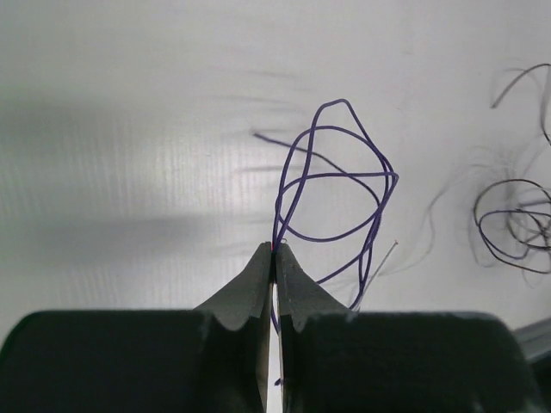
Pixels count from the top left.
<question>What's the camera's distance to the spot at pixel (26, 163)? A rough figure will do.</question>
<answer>17 centimetres</answer>
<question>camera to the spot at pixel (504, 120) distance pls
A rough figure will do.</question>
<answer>29 centimetres</answer>
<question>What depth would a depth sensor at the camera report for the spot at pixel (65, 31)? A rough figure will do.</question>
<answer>17 centimetres</answer>
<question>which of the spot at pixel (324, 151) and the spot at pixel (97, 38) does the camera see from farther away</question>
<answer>the spot at pixel (324, 151)</answer>
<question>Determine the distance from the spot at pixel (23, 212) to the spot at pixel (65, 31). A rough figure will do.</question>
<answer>10 centimetres</answer>
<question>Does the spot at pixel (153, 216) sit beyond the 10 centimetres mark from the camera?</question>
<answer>yep</answer>
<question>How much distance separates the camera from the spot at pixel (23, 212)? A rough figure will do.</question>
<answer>18 centimetres</answer>
